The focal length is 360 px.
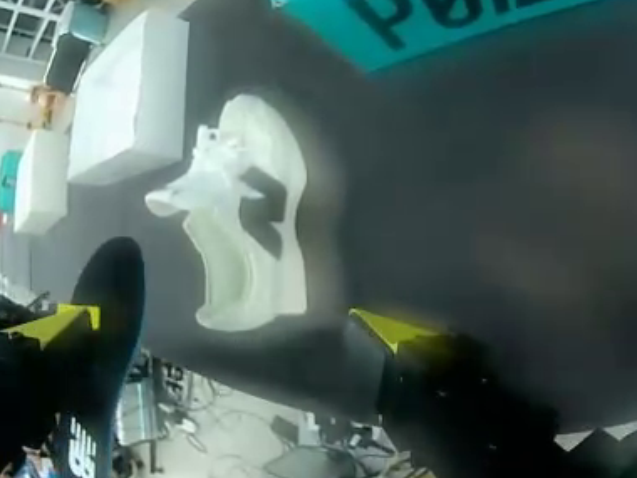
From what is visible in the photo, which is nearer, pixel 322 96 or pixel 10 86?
pixel 322 96

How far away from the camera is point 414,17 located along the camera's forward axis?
263mm

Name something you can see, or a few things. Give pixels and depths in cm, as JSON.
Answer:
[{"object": "shoe", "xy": [243, 207], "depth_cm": 36.6}]

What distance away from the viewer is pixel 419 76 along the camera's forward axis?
13.17 inches

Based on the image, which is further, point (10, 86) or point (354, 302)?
point (10, 86)

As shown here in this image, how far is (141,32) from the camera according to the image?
48.9 centimetres

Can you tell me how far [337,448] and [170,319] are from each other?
2.764 feet

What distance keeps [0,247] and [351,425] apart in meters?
3.31

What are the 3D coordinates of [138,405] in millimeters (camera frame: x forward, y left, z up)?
(1739, 976, -1030)

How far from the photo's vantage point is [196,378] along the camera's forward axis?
5.651ft

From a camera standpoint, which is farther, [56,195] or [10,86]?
[10,86]

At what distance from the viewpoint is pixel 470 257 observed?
1.031ft

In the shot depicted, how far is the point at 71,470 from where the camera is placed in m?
0.20

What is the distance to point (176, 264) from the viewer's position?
0.57 metres

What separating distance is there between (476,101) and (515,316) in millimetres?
200

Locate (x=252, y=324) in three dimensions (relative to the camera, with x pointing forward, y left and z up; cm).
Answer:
(37.5, 6.8, -9.4)

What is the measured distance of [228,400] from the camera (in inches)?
62.44

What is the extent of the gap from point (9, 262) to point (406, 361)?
294.3 centimetres
